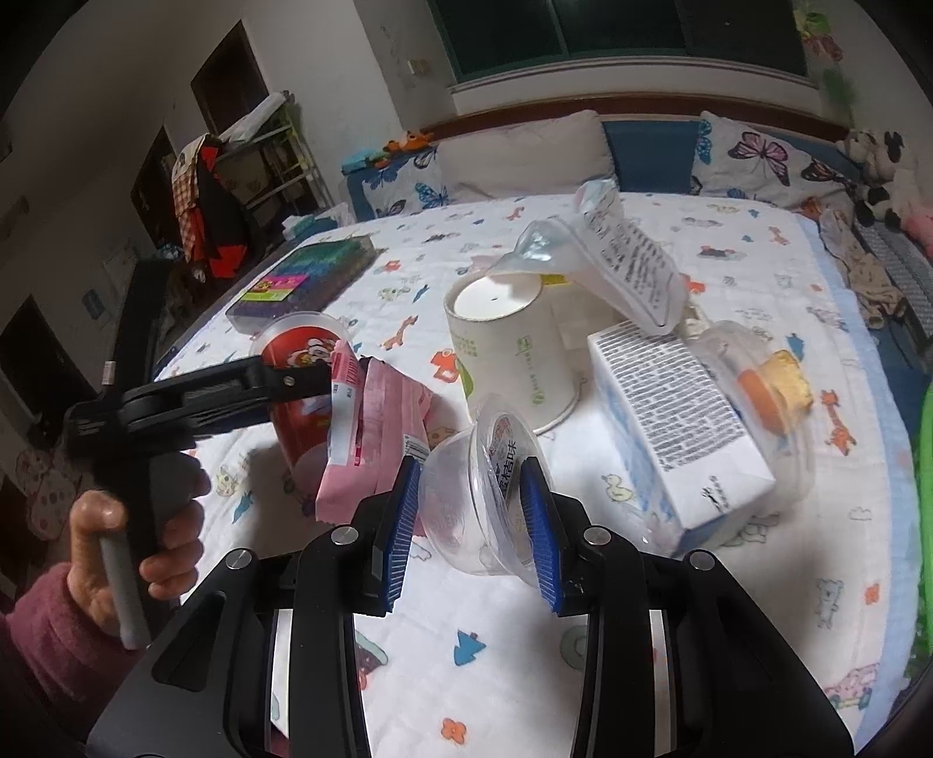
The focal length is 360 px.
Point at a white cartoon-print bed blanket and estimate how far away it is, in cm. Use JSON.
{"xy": [471, 667], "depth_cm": 12.5}
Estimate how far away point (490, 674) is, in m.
0.121
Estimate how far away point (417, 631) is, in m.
0.144
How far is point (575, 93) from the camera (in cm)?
134.7
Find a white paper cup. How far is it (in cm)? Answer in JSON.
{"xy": [503, 327], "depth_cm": 16.4}
